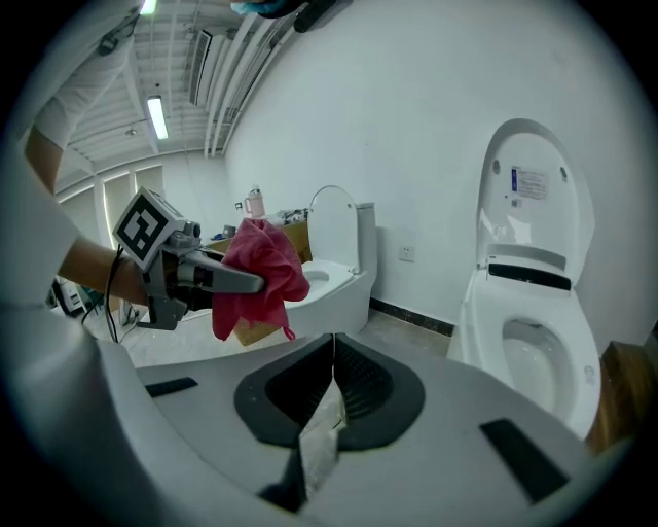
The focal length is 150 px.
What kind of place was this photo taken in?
An indoor room with toilets set up

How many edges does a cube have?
12

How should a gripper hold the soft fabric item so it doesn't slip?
Pinch a bunched fold firmly

Give me the depth of the cloth at (261, 271).
Its depth is about 18.9 cm.

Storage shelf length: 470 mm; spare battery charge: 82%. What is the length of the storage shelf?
470 mm

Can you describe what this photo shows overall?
A wide, fisheye view shows a white-walled room with two white toilets whose lids are raised. On the left, a person's arm is next to a gripper device with a black-and-white marker, which holds a reddish-pink cloth. Dark gripper jaws are in the foreground, and pipes and lights run along the ceiling.

